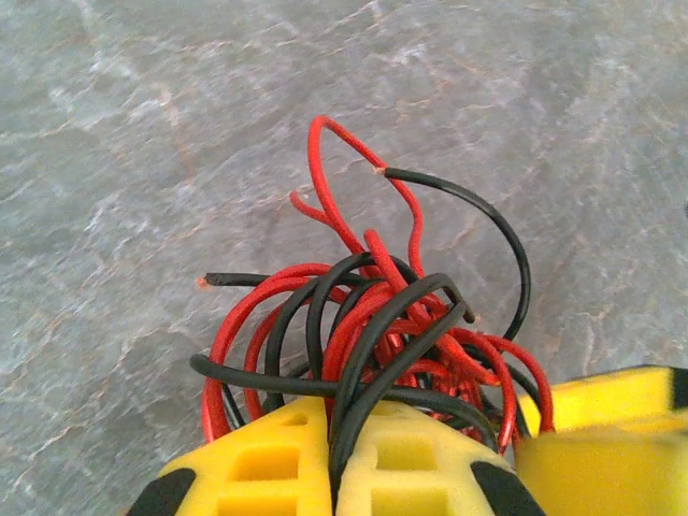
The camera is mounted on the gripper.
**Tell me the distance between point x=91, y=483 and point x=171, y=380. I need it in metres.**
0.035 m.

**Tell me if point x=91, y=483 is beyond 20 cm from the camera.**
Nope.

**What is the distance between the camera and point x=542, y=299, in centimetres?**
21.4 cm.

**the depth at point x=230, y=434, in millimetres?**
73 mm.

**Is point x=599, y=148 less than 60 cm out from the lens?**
Yep.

